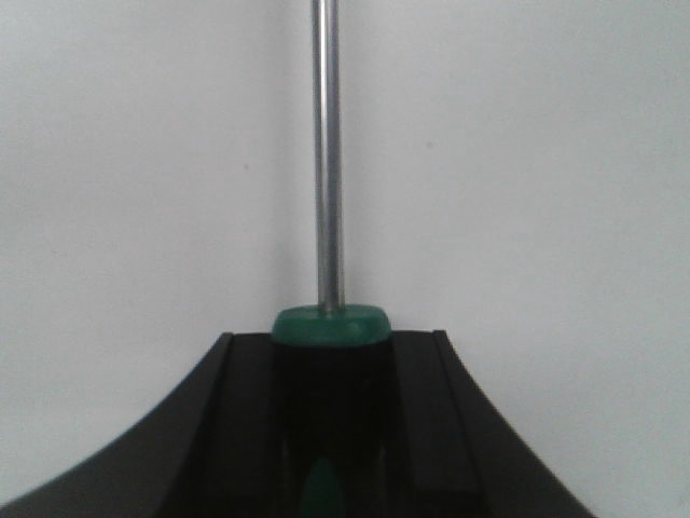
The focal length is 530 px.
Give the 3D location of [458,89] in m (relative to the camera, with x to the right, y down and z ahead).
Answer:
(0.032, -0.038, 0.140)

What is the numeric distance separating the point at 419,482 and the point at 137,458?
0.035m

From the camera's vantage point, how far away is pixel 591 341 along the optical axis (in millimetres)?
139

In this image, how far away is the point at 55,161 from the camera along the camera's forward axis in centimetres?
12.3

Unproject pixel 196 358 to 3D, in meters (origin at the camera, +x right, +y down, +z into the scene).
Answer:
(-0.033, 0.030, 0.129)

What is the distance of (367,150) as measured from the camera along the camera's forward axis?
135 millimetres

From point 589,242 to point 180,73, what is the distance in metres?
0.111

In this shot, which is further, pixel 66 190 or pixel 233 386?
pixel 66 190

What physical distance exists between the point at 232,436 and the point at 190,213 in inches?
2.52

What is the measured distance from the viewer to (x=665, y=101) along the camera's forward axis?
0.442 ft

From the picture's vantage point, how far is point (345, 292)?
134 millimetres

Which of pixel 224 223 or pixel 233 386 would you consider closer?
pixel 233 386

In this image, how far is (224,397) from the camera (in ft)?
0.285

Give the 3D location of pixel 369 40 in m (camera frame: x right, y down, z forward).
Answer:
(0.009, -0.049, 0.135)

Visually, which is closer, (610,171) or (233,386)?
(233,386)

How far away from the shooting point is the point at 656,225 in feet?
0.458

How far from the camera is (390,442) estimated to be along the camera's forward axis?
0.301 ft

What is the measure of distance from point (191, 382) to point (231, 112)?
6.8 cm

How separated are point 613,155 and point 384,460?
0.097m

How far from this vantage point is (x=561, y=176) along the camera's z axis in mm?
140
